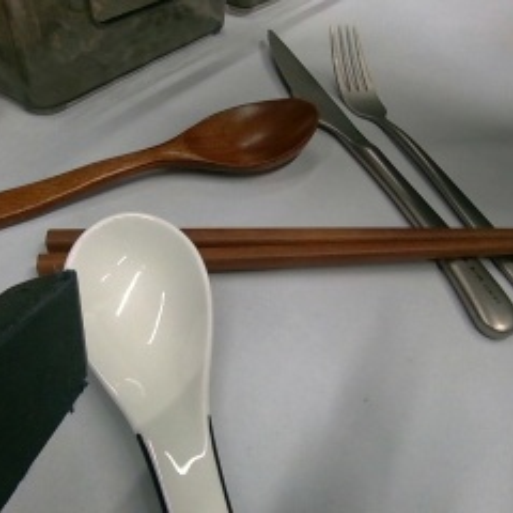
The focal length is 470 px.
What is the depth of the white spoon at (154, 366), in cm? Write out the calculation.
Actual size ~ 3.1 cm
Opposite edges: (98, 379), (210, 354)
Size in pixels = sqrt((210 - 98)**2 + (379 - 354)**2) = 115 px
Distance = focal length * actual size / size in pixels = 470 * 3.1 / 115 = 12.7 cm
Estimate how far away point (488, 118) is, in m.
0.283
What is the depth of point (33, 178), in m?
0.185
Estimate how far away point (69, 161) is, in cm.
19.5
